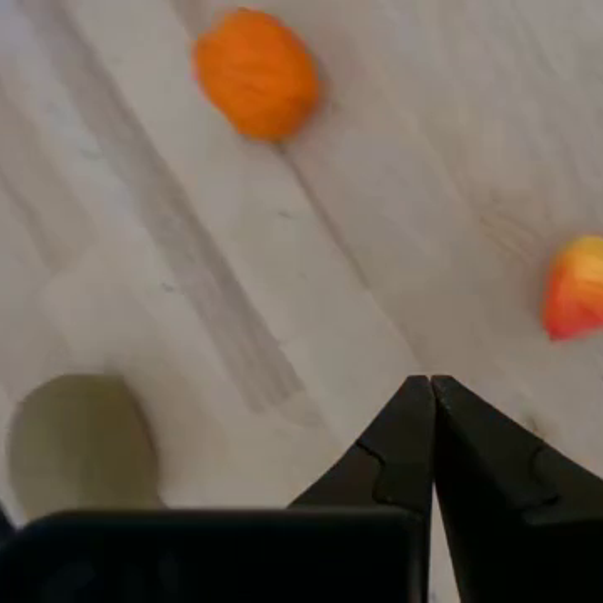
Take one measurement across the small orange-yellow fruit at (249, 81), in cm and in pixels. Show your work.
Real span ≈ 3.4 cm
Edge pixels: (220, 109), (296, 39)
Span in pixels = sqrt((296 - 220)^2 + (109 - 39)^2) = 103 px
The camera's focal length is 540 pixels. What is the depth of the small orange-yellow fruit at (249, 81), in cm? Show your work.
Depth = focal length * real span / span in pixels = 540 * 3.4 / 103 = 17.8 cm
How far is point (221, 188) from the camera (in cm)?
21.5
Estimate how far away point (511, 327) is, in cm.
19.7
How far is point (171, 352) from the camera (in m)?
0.23
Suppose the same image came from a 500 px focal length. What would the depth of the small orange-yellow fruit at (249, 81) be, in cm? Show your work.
Depth = focal length * real span / span in pixels = 500 * 3.4 / 103 = 16.5 cm
